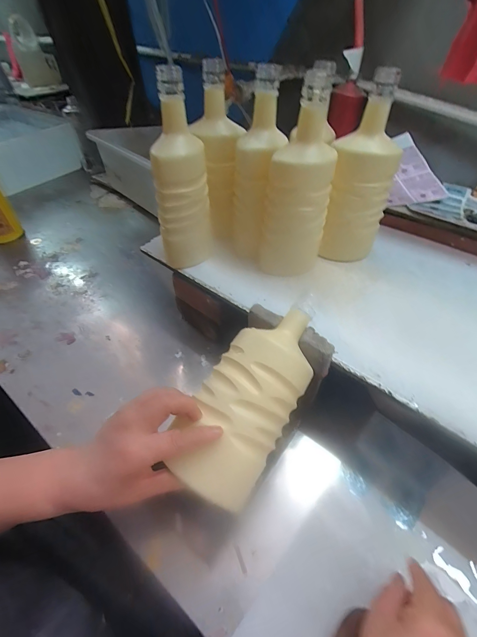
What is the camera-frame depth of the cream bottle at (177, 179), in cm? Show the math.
Edge pixels: (166, 64), (187, 268)
True span across the line of sight ≈ 31.1 cm
Span in pixels = √((187 − 166)² + (268 − 64)²) = 205 px
Focal length ≈ 300 px
Distance = focal length × true span ÷ span in pixels = 300 × 31.1 ÷ 205 = 45.5 cm
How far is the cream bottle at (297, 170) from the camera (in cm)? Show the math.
Edge pixels: (325, 62), (286, 277)
True span across the line of sight ≈ 31.6 cm
Span in pixels = √((325 − 286)² + (277 − 62)²) = 219 px
Distance = focal length × true span ÷ span in pixels = 300 × 31.6 ÷ 219 = 43.3 cm
